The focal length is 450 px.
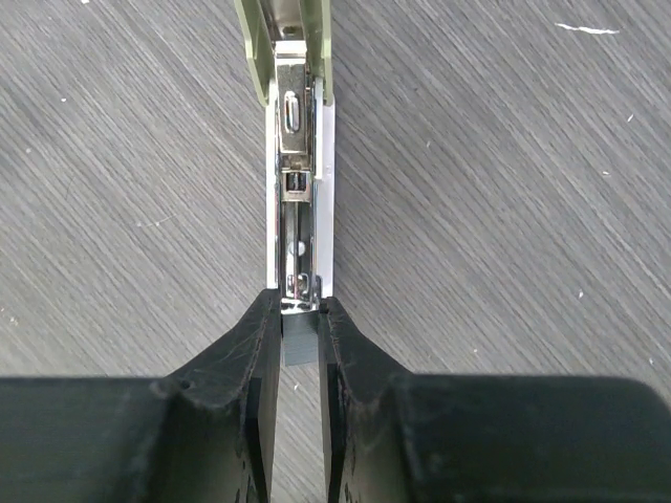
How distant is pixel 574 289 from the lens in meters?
0.210

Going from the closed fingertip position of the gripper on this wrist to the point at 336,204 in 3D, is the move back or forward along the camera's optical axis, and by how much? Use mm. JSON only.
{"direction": "forward", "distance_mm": 60}

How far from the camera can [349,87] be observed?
20.2cm

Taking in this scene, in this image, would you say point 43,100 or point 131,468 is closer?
point 131,468

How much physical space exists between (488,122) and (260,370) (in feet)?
0.535

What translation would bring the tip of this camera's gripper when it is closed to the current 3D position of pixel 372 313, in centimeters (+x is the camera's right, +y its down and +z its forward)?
(2.9, 1.2, 6.4)

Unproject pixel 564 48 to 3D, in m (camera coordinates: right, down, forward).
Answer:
(0.097, -0.087, 0.198)

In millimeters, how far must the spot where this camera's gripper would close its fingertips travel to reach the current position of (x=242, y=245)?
72

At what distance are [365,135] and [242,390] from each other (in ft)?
0.509

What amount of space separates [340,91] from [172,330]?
0.137 m

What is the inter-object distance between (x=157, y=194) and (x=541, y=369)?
197 mm

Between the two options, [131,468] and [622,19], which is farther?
[622,19]

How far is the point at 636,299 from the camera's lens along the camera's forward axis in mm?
210

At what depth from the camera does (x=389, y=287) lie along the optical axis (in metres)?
0.212

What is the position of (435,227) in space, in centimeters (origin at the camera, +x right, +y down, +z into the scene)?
(4.5, -1.1, 20.8)

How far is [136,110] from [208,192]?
0.050m

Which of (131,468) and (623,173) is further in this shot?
(623,173)

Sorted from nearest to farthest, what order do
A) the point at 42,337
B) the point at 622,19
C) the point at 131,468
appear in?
1. the point at 131,468
2. the point at 622,19
3. the point at 42,337

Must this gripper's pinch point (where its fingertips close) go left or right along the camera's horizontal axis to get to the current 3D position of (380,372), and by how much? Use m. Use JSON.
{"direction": "right", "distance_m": 0.020}

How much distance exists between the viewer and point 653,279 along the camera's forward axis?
0.686 feet

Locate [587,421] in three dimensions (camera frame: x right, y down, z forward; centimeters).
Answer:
(1.8, 1.2, 3.4)

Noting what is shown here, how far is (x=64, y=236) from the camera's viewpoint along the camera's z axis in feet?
0.696

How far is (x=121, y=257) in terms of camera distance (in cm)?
21.3

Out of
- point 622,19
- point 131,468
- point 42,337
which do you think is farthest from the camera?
point 42,337

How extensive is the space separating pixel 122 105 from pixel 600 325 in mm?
242

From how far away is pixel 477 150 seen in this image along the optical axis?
8.03 inches

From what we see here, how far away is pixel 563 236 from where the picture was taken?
0.681 ft
